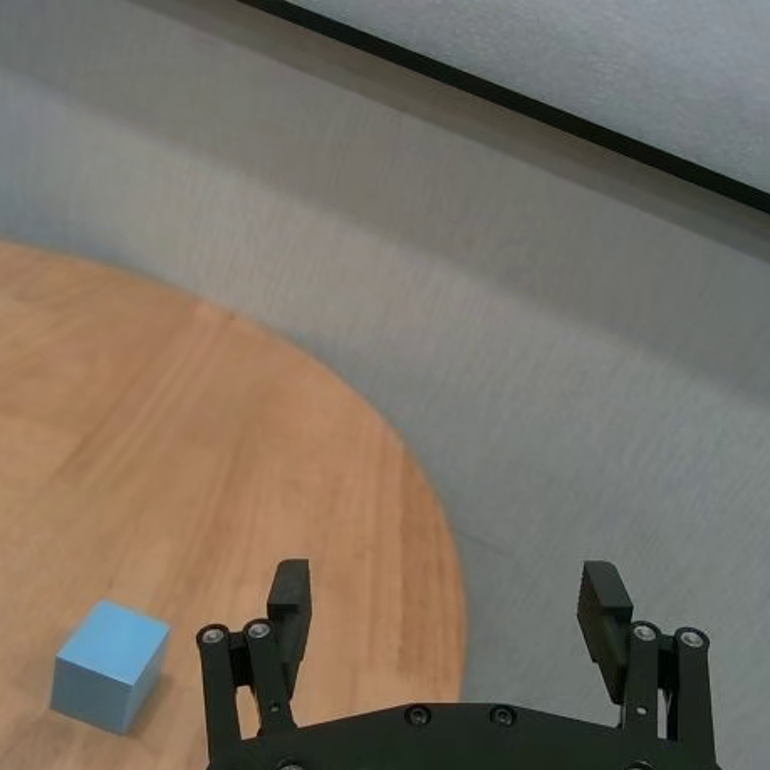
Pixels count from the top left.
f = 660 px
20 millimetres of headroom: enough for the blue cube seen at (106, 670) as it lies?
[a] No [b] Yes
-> a
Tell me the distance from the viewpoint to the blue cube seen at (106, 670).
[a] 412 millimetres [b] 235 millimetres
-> b
